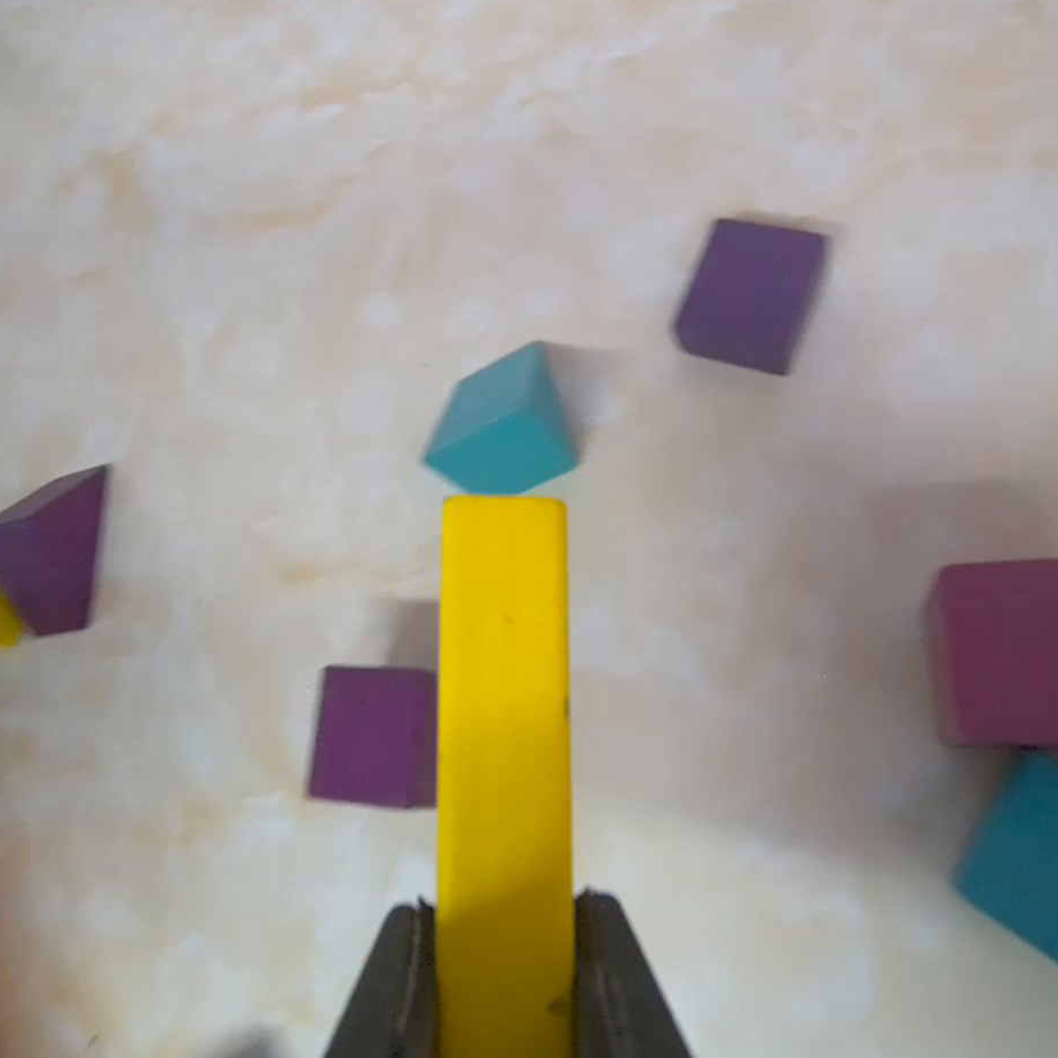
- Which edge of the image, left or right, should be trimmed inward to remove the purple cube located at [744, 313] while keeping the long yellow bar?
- right
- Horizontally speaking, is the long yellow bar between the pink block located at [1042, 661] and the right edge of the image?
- no
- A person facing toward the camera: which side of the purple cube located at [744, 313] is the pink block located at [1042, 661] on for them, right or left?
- left
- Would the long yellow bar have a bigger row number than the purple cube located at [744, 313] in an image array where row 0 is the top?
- yes
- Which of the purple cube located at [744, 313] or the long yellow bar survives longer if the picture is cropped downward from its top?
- the long yellow bar
